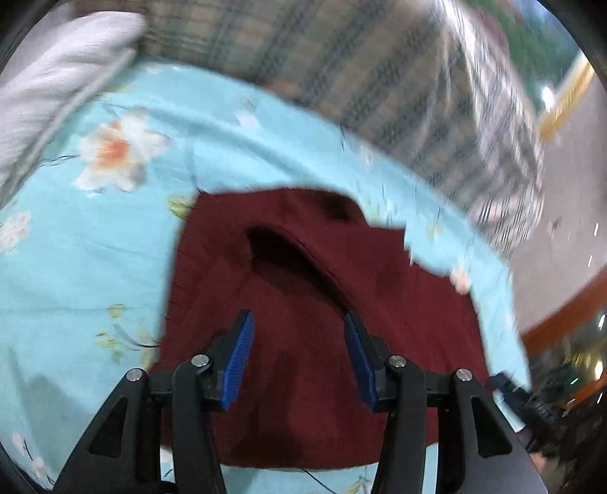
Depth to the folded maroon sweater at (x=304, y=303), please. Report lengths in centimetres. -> ~16.6 centimeters
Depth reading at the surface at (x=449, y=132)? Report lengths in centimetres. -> ~32.9 centimeters
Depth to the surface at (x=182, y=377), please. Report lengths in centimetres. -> ~6.3 centimeters
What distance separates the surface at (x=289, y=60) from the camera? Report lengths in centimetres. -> ~24.8 centimeters
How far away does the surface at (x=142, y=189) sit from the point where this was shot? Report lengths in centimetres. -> ~16.3 centimeters
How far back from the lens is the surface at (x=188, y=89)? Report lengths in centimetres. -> ~21.7 centimeters
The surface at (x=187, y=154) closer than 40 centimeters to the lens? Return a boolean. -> true
